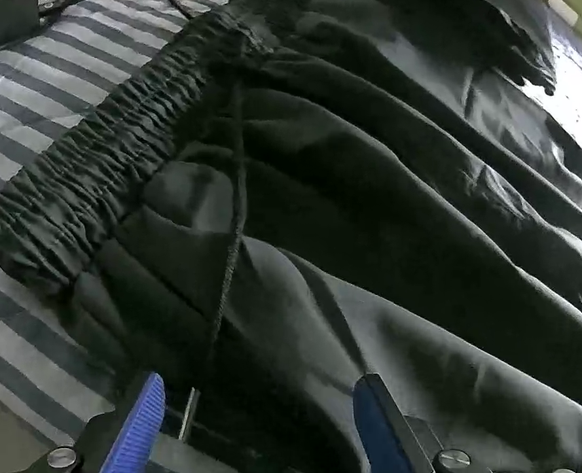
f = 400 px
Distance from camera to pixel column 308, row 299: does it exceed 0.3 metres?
No
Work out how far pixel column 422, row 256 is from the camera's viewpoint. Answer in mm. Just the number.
189
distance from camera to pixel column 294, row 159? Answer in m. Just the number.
0.194
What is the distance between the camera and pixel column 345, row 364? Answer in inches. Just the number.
5.6
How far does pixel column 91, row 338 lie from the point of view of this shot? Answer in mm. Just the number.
133
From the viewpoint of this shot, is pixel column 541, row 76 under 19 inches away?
Yes
